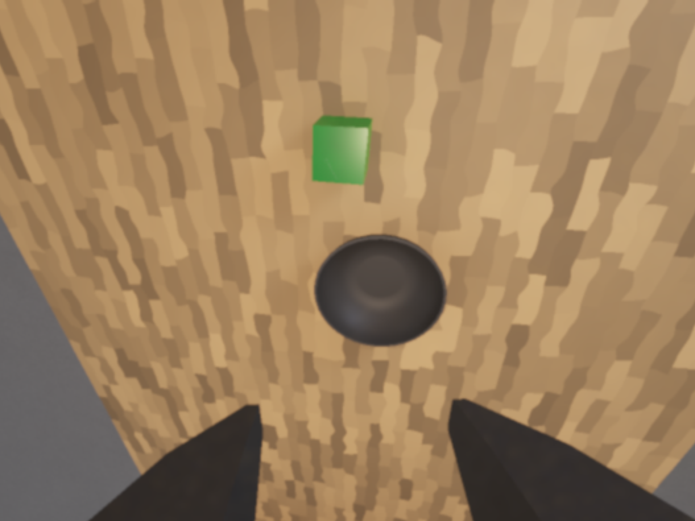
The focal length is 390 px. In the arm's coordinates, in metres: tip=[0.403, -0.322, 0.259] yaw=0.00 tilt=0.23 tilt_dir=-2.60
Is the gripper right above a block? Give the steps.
Block: at (340, 149)
Where the gripper would land: (391, 160)
Error right in the picture ~ -0.042 m
Error up in the picture ~ 0.020 m
Picture right, in the arm's axes = (cos(yaw), sin(yaw)) = (cos(0.00), sin(0.00)) = (1.000, 0.000)
Picture up, in the arm's axes = (-sin(yaw), cos(yaw)) = (0.000, 1.000)
Move = error right * picture right + error up * picture up = -0.042 * (1.000, 0.000) + 0.020 * (0.000, 1.000) = (-0.042, 0.020) m
Target = tip + move = (0.403, -0.322) + (-0.042, 0.020) = (0.361, -0.302) m
Length of the move = sqrt((-0.042)**2 + 0.020**2) = 0.047 m
Lined up (within 0.02 m)? 0.047 >= 0.02, so no
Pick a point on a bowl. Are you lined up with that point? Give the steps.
Bowl: at (380, 290)
Where the gripper would land: (391, 160)
Error right in the picture ~ -0.001 m
Error up in the picture ~ -0.144 m
Picture right, in the arm's axes = (cos(yaw), sin(yaw)) = (cos(0.00), sin(0.00)) = (1.000, 0.000)
Picture up, in the arm's axes = (-sin(yaw), cos(yaw)) = (0.000, 1.000)
Move = error right * picture right + error up * picture up = -0.001 * (1.000, 0.000) + (-0.144) * (0.000, 1.000) = (-0.001, -0.144) m
Target = tip + move = (0.403, -0.322) + (-0.001, -0.144) = (0.402, -0.466) m
Length of the move = sqrt((-0.001)**2 + (-0.144)**2) = 0.144 m
Lined up (within 0.02 m)? 0.144 >= 0.02, so no
